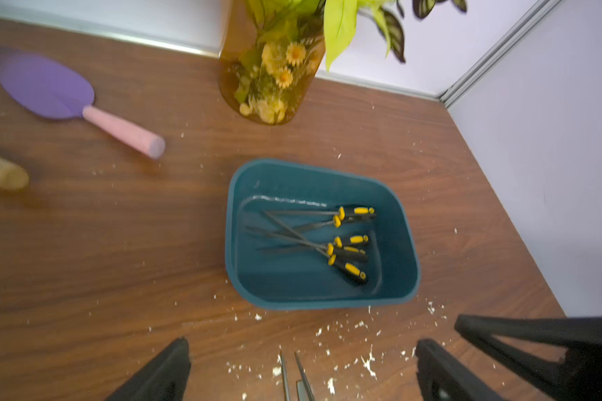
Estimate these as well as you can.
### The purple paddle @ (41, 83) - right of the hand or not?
No.

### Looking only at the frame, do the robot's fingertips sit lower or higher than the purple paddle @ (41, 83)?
Lower.

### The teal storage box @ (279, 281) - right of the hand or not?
No.

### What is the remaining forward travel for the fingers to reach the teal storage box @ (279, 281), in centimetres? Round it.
17 centimetres.

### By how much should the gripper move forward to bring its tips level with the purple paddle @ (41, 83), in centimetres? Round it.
26 centimetres.

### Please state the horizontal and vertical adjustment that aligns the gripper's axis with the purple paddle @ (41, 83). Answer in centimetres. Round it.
Left by 31 centimetres, up by 9 centimetres.

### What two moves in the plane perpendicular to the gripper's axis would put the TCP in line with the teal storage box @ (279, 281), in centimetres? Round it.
Left by 3 centimetres, down by 12 centimetres.

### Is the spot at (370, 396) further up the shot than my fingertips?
No.

